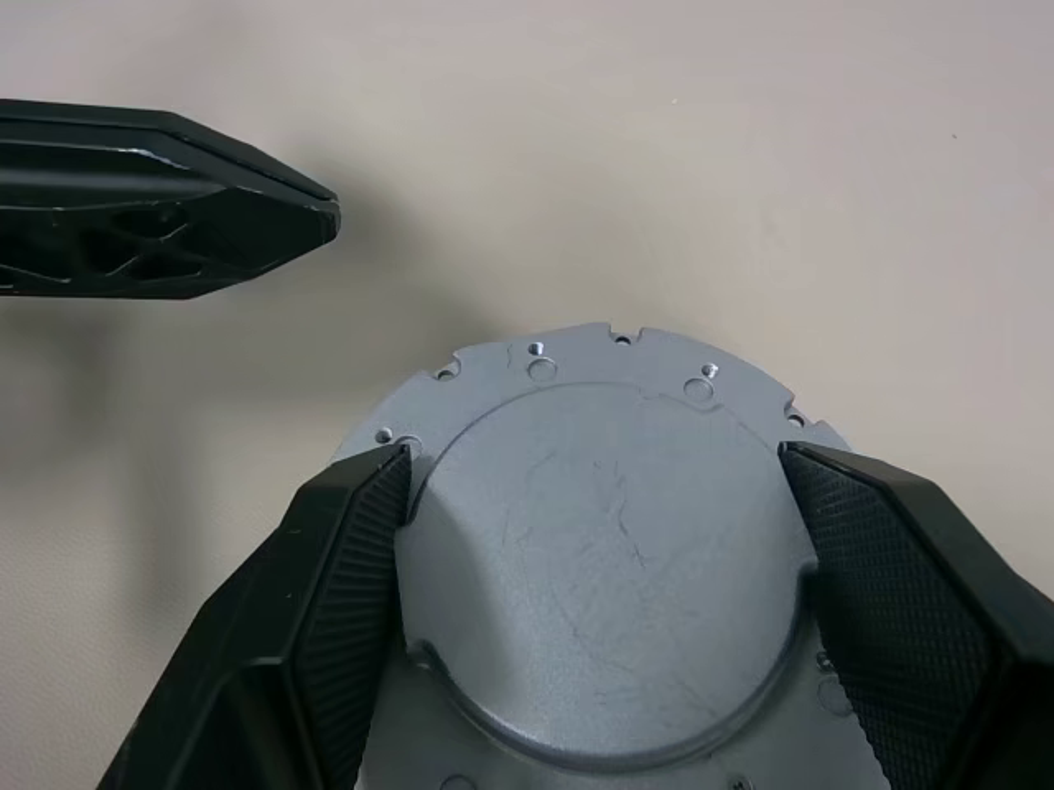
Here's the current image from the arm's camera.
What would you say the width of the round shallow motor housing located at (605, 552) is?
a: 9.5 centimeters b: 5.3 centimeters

b

